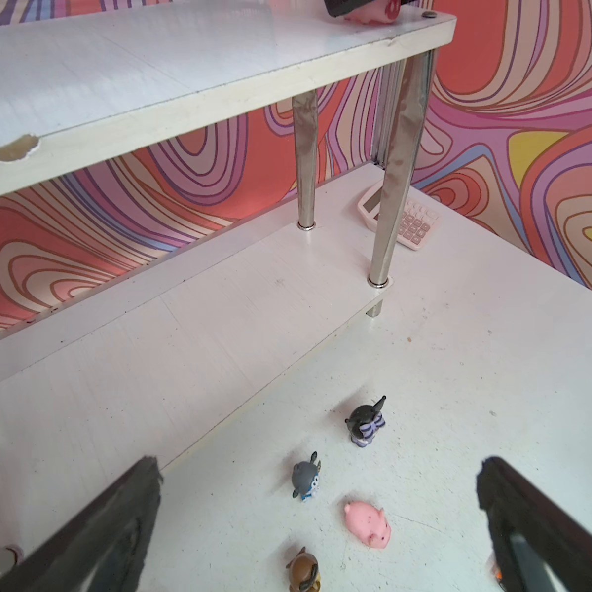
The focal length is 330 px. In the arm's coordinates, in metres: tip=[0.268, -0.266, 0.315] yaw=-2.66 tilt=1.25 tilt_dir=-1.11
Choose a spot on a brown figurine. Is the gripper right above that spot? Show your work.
Brown figurine: at (304, 568)
Going straight down, the gripper lands at: (306, 591)
Offset right in the image ≈ -0.002 m
Offset up in the image ≈ 0.011 m
Image right, in the arm's axes = (cos(yaw), sin(yaw)) = (cos(-2.66), sin(-2.66)) = (-0.886, -0.463)
Image up, in the arm's axes = (-sin(yaw), cos(yaw)) = (0.463, -0.886)
Move = offset right * image right + offset up * image up = -0.002 * (-0.886, -0.463) + 0.011 * (0.463, -0.886) = (0.007, -0.009) m
Target = tip + move = (0.268, -0.266) + (0.007, -0.009) = (0.275, -0.275) m
Distance to move = sqrt(0.007^2 + (-0.009)^2) = 0.011 m
Lined up (within 0.02 m)? 0.011 < 0.02, so yes
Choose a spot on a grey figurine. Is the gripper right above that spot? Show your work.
Grey figurine: at (304, 477)
Going straight down, the gripper lands at: (306, 591)
Offset right in the image ≈ -0.004 m
Offset up in the image ≈ 0.079 m
Image right, in the arm's axes = (cos(yaw), sin(yaw)) = (cos(-2.66), sin(-2.66)) = (-0.886, -0.463)
Image up, in the arm's axes = (-sin(yaw), cos(yaw)) = (0.463, -0.886)
Move = offset right * image right + offset up * image up = -0.004 * (-0.886, -0.463) + 0.079 * (0.463, -0.886) = (0.040, -0.068) m
Target = tip + move = (0.268, -0.266) + (0.040, -0.068) = (0.308, -0.334) m
Distance to move = sqrt(0.040^2 + (-0.068)^2) = 0.079 m
Lined up (within 0.02 m)? 0.079 >= 0.02, so no
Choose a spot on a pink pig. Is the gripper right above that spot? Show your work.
Pink pig: at (367, 523)
Going straight down, the gripper lands at: (306, 591)
Offset right in the image ≈ 0.059 m
Offset up in the image ≈ 0.046 m
Image right, in the arm's axes = (cos(yaw), sin(yaw)) = (cos(-2.66), sin(-2.66)) = (-0.886, -0.463)
Image up, in the arm's axes = (-sin(yaw), cos(yaw)) = (0.463, -0.886)
Move = offset right * image right + offset up * image up = 0.059 * (-0.886, -0.463) + 0.046 * (0.463, -0.886) = (-0.031, -0.068) m
Target = tip + move = (0.268, -0.266) + (-0.031, -0.068) = (0.237, -0.334) m
Distance to move = sqrt((-0.031)^2 + (-0.068)^2) = 0.075 m
Lined up (within 0.02 m)? 0.075 >= 0.02, so no
